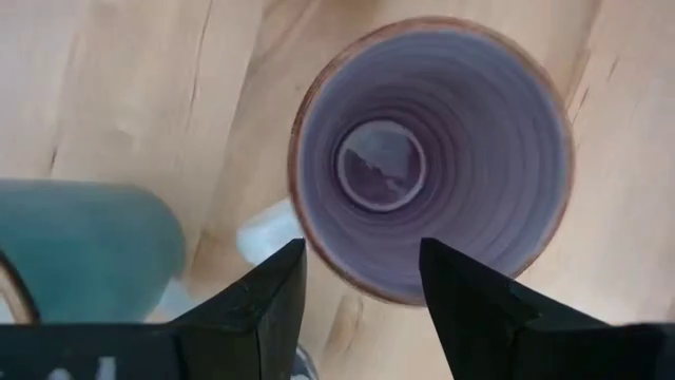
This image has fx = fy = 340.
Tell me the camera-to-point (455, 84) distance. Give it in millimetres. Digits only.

123

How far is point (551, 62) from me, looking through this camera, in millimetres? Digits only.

199

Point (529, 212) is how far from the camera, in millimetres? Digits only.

109

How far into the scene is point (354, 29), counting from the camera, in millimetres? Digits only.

193

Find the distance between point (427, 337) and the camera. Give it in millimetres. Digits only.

211

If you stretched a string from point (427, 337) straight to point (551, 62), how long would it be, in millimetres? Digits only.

180

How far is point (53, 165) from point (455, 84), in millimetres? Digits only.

217

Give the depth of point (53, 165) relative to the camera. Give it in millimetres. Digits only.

193

